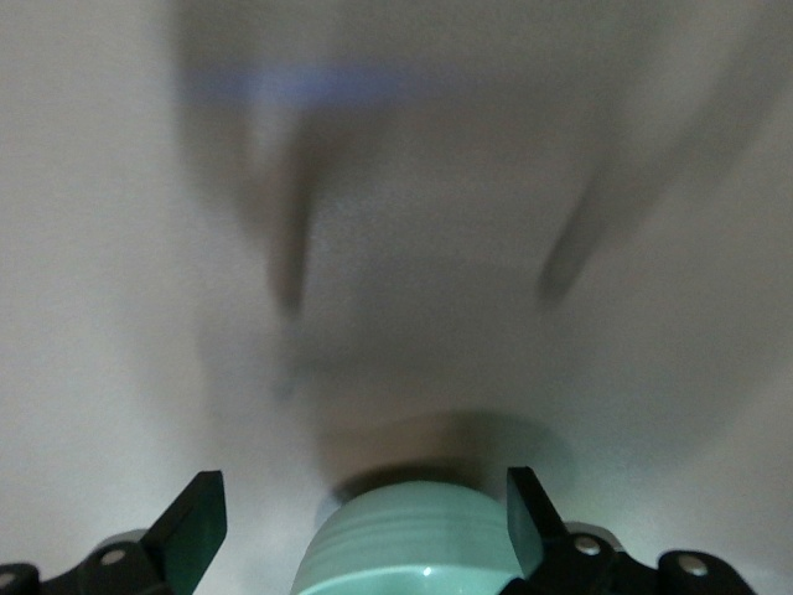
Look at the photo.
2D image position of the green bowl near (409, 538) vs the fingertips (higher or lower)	lower
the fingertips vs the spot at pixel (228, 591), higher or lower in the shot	higher
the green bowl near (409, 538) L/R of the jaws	right
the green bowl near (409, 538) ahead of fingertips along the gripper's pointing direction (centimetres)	2.5
